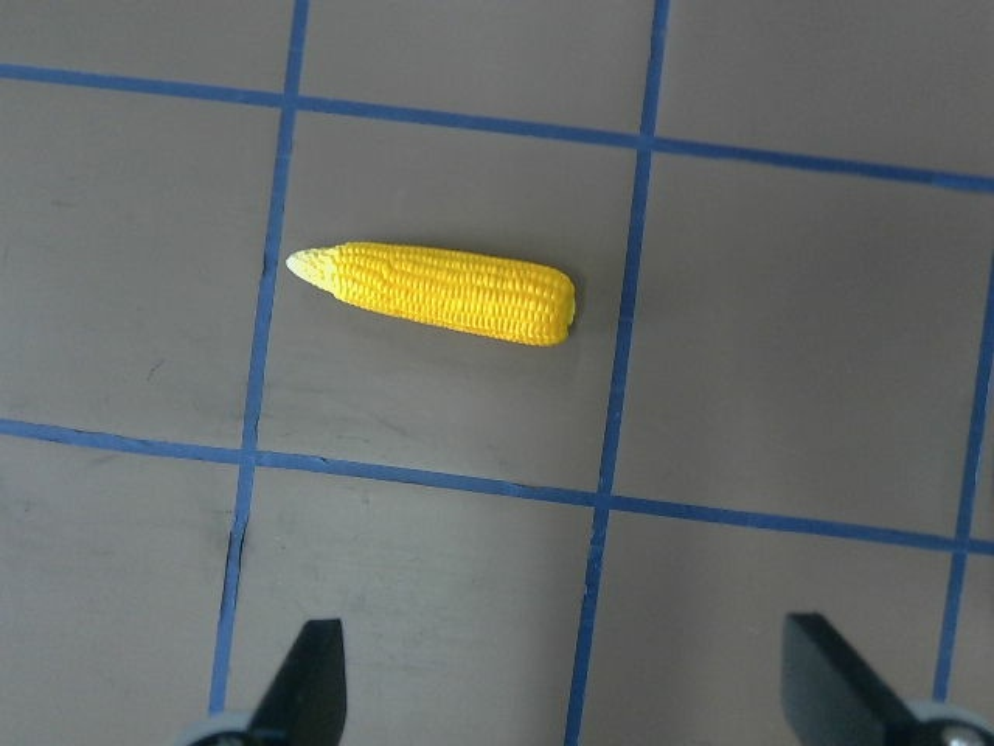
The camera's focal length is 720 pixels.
what's the side-to-side gap from the fingers to the corn at pixel (488, 296)
(in inches)

0.8 to the left

Please estimate how far the corn at pixel (488, 296) lies ahead of the gripper tips along its pointing axis. (in inches)

11.1

